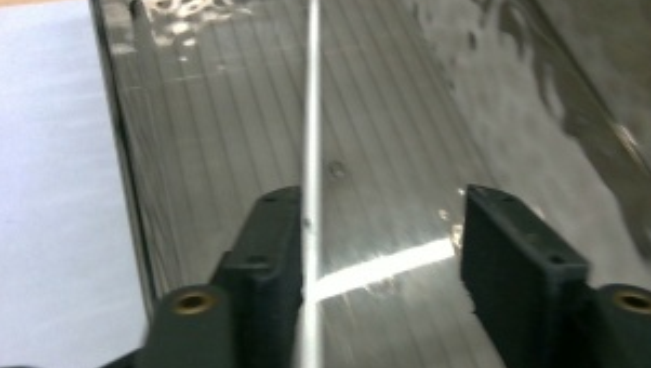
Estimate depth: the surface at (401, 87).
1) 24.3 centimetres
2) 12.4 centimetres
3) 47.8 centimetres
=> 1
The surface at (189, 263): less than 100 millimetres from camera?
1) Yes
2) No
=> 2
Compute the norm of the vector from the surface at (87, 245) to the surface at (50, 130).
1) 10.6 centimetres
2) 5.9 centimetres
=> 2
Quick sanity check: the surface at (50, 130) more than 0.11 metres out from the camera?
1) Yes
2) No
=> 1
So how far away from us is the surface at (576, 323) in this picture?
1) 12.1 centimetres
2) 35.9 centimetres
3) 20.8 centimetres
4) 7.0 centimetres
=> 4
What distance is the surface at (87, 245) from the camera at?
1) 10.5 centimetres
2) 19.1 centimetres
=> 2
